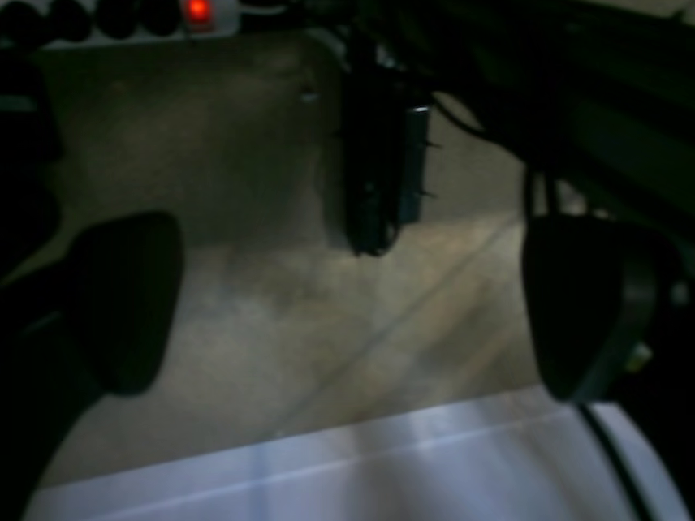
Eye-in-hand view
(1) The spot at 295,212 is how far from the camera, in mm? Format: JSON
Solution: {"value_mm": 672}
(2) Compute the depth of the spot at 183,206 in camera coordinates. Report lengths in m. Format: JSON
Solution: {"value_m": 0.64}
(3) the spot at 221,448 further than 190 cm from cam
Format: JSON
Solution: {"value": false}
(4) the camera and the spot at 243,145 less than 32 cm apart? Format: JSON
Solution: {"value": false}
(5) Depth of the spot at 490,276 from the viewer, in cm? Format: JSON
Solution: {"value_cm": 82}
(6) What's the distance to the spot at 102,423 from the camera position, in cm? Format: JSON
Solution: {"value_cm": 87}
